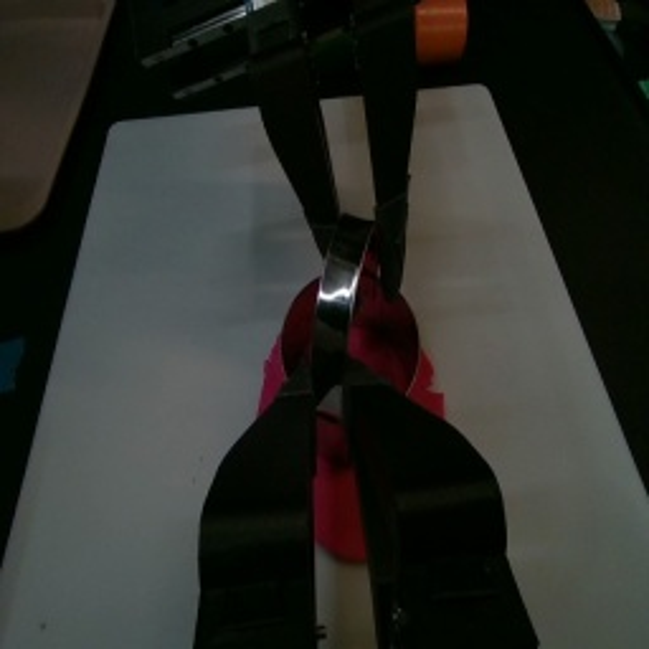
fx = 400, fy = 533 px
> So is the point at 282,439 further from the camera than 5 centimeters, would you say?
yes
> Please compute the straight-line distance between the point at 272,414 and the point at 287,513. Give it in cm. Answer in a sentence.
A string stretched from the point at 272,414 to the point at 287,513 would measure 3.9 centimeters.
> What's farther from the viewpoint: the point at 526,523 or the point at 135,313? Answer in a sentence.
Between the point at 526,523 and the point at 135,313, the more distant from the lens is the point at 135,313.
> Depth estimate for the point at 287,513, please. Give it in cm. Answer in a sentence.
The point at 287,513 lies at roughly 7.2 centimeters from the camera.
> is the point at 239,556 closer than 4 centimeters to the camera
no
